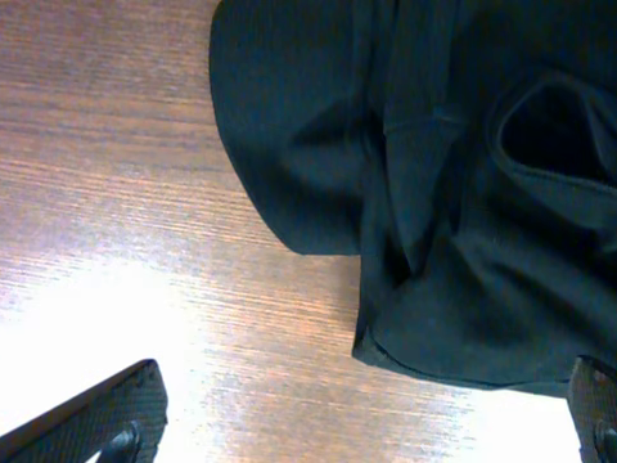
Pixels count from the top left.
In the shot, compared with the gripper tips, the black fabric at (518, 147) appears higher.
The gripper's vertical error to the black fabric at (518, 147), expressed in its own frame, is 35 millimeters up.
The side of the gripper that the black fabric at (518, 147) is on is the right.
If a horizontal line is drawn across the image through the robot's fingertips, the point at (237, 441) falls below it.
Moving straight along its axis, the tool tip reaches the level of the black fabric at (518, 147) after 71 millimeters.
